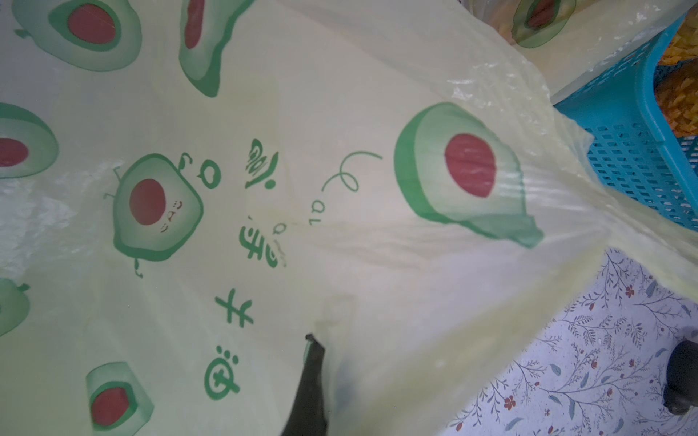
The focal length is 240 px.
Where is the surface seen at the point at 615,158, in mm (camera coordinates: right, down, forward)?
(270, -52, 232)

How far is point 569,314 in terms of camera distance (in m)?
0.333

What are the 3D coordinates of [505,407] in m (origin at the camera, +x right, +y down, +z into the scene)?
(0.223, 0.230, 0.312)

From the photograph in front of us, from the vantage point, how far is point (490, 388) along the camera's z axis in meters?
0.304

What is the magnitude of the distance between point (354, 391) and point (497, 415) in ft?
1.023

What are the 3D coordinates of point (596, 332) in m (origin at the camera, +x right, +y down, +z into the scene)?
(0.376, 0.155, 0.346)

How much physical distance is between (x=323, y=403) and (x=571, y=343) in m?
0.443

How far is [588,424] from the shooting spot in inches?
13.78

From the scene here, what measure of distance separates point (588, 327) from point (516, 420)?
0.160m

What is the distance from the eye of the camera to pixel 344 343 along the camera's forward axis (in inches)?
5.58

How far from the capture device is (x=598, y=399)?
0.353m

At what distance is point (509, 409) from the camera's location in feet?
1.029

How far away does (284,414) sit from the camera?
0.528ft

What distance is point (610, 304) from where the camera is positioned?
351 mm

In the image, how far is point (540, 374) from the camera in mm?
323
